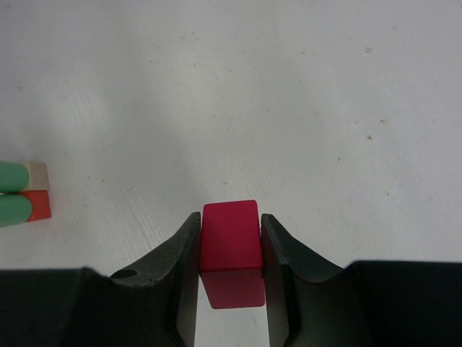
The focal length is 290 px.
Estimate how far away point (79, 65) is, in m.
0.312
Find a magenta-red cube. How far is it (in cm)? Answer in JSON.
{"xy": [231, 242], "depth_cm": 12.5}
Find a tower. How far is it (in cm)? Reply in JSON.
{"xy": [22, 199], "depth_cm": 26.3}
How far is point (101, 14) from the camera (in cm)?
31.7
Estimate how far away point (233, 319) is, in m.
0.315
